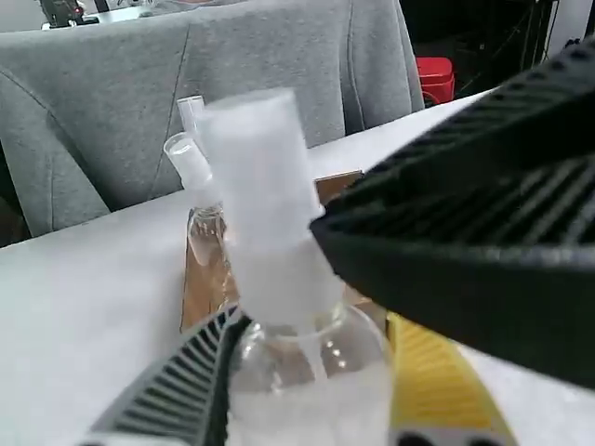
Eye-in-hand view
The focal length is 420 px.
How far is pixel 409,299 from where the picture was taken? 0.067 m.
How far is pixel 297,157 from where the picture was taken? 0.081 m.
How far is pixel 240,184 from where the picture was taken? 0.080 m.
How far is pixel 325,220 from where the picture was taken? 0.084 m.
How far is pixel 73,393 from where the picture was taken? 0.310 m.
How far is pixel 234,82 from where the picture was taken? 0.492 m.
